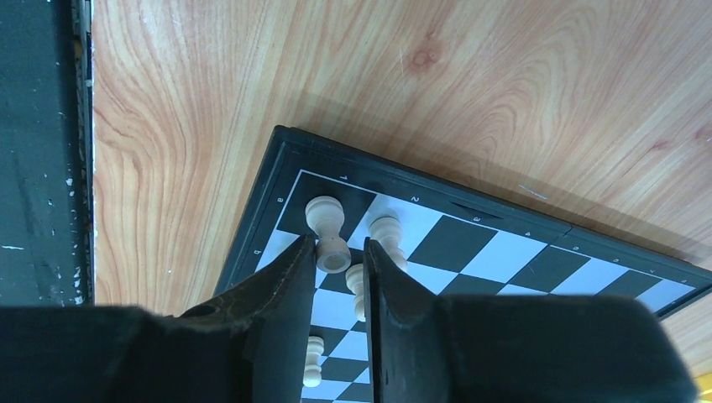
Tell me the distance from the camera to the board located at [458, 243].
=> About 0.187 m.
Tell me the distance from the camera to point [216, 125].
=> About 0.151 m.
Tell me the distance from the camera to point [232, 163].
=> About 0.164 m.
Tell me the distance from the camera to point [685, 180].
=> About 0.205 m.
